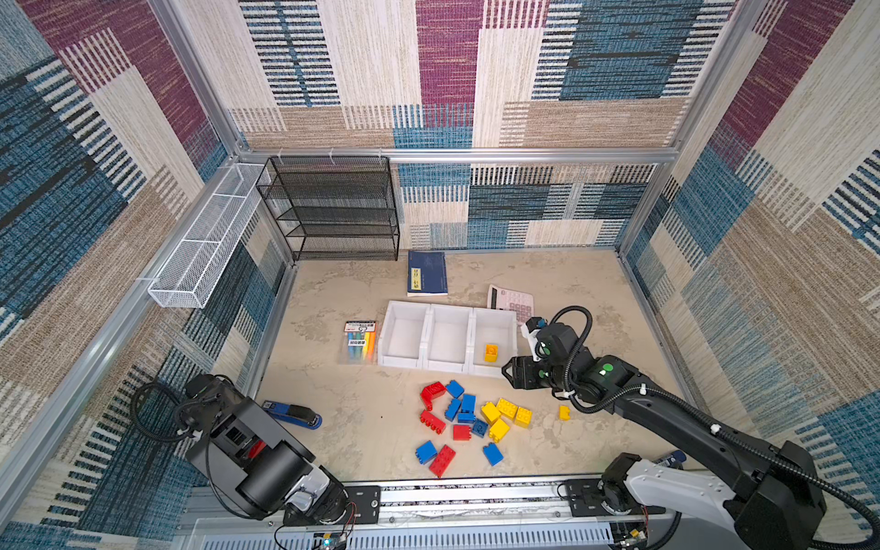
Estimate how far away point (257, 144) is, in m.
0.940
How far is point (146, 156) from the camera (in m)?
0.669
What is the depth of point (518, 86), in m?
0.838
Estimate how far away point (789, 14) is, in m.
0.654
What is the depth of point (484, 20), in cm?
72.8
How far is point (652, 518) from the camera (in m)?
0.732
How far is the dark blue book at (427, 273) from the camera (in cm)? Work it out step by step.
Opposite edges: (408, 273), (446, 273)
Actual size ≈ 12.7 cm
Size in the image = 446 - 408 = 38 px
Focal length ≈ 350 px
Depth = focal length × actual size / size in the image = 350 × 12.7 / 38 = 117.0 cm
